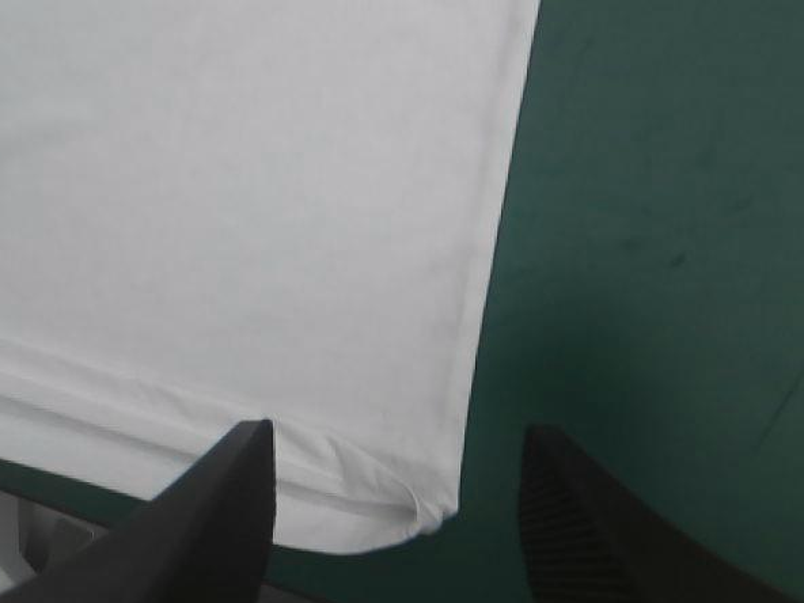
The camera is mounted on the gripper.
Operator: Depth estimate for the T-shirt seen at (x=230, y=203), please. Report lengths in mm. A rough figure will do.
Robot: It's 313 mm away.
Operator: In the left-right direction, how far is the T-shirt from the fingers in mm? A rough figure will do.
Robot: Best guess: 76 mm to the left.
